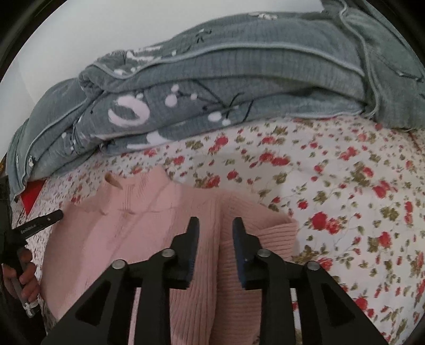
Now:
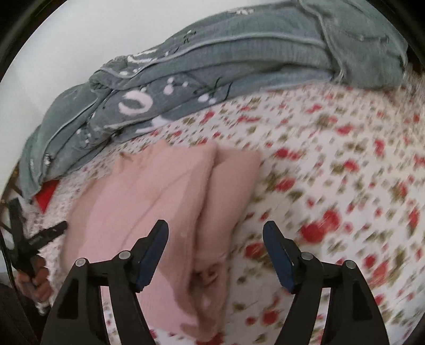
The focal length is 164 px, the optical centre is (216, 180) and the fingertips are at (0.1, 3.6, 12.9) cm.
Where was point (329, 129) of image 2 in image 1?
[367, 185]
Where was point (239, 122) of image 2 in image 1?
[262, 160]
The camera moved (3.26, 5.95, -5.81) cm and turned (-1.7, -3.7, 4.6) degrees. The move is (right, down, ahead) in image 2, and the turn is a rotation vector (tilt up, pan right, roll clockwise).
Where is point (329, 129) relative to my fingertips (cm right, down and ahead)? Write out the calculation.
Match in image 1: (367, 185)
Lens distortion: too large to triangulate
Depth by eye ≈ 18.0 cm
Right of the camera ≈ 15.9 cm
Down from the camera ≈ -7.2 cm
Offset = (right, down, depth) - fingertips = (15.9, -7.2, 18.0) - (0.1, 3.6, 12.9) = (15.8, -10.8, 5.1) cm
If I closed now, would that point be between the fingertips? no
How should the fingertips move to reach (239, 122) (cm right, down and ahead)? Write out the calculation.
Match in image 1: (262, 160)
Lens distortion: small
With the camera's turn undone = (262, 160) rotated by (1.7, 3.7, -4.6) degrees = (272, 150)
Shift in x = 272 - 239 = 33 px
Pixels from centre = 272 - 216 = 56 px
Depth = (focal length · move right - pixels from centre · move ahead) / shift = (164 · 3.26 - 56 · (-5.81)) / 33 = (534.64 - (-325.36)) / 33 = 860 / 33 = 26.1 cm
Right of the camera ≈ 3.9 cm
Down from the camera ≈ -9.8 cm
Offset = (right, down, depth) - fingertips = (3.9, -9.8, 26.1) - (0.1, 3.6, 12.9) = (3.8, -13.4, 13.2) cm
If I closed now, would that point be between the fingertips? no
